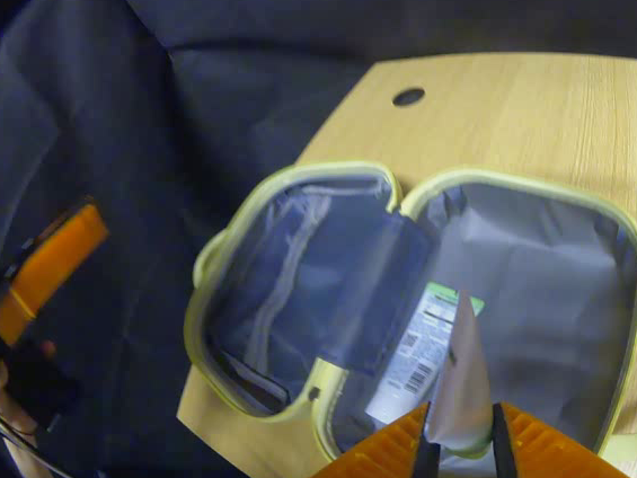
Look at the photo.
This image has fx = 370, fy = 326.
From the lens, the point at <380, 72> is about 65.4 centimeters away.
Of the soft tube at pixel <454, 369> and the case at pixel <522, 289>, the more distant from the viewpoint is the case.
